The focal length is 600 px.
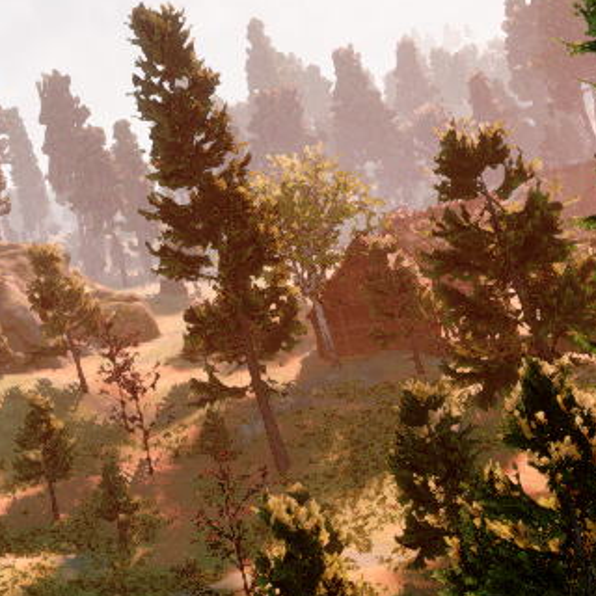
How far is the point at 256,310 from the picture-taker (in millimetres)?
29128

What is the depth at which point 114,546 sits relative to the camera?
27096 millimetres

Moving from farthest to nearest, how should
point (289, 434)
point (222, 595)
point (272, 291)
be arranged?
point (289, 434) > point (272, 291) > point (222, 595)

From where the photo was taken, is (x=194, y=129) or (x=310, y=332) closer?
(x=194, y=129)

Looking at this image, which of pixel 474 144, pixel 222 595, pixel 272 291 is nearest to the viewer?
pixel 222 595

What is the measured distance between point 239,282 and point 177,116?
8823 millimetres

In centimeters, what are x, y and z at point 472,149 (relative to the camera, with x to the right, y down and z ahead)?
(652, -594, 2417)

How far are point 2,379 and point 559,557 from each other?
4405 cm

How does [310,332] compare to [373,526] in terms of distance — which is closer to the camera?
[373,526]

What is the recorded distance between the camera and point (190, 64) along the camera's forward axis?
28.4 m

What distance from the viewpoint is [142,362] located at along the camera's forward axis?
52.1m

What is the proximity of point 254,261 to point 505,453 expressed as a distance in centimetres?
1345

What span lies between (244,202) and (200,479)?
1530cm

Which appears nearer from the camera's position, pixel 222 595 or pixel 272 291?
pixel 222 595

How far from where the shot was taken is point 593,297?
25.3m

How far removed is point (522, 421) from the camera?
869 cm

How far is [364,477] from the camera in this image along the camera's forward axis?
30.0 metres

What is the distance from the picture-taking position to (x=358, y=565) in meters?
22.7

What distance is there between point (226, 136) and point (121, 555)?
2025 cm

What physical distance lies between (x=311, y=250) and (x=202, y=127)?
16049 mm

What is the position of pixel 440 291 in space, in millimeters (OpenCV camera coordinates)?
(5721, -530, 26970)

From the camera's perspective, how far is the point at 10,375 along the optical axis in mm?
45937

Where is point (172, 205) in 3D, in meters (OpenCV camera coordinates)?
(-6.42, -4.72, 28.96)
